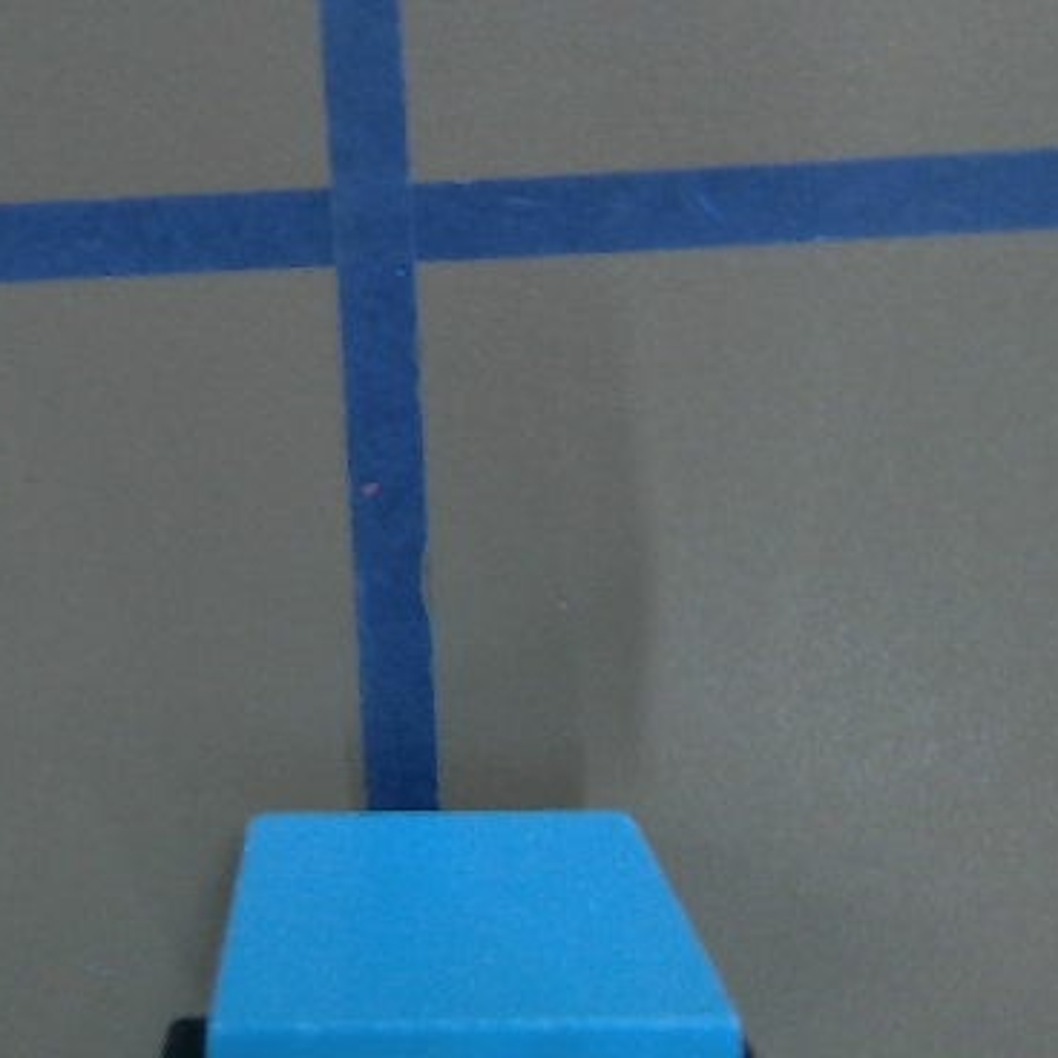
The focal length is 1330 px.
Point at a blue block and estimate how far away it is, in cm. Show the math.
Pixel: (389, 935)
Edges: (228, 934), (694, 934)
Apparent size = 694 - 228 = 466 px
Actual size ≈ 4.6 cm
Depth = focal length · actual size / apparent size = 1330 · 4.6 / 466 = 13.1 cm
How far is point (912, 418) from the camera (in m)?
0.168
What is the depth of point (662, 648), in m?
0.174
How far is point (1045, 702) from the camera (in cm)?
17.2
